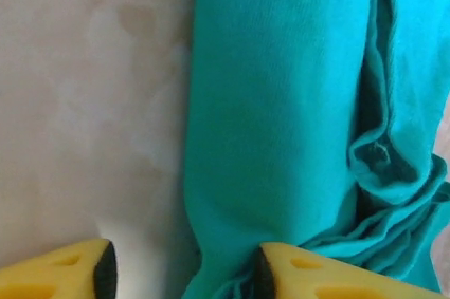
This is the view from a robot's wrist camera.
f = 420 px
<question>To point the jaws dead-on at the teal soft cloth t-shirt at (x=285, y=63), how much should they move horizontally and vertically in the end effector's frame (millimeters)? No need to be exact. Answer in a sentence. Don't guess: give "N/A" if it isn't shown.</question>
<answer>Jog 23 millimetres right and 38 millimetres up.</answer>
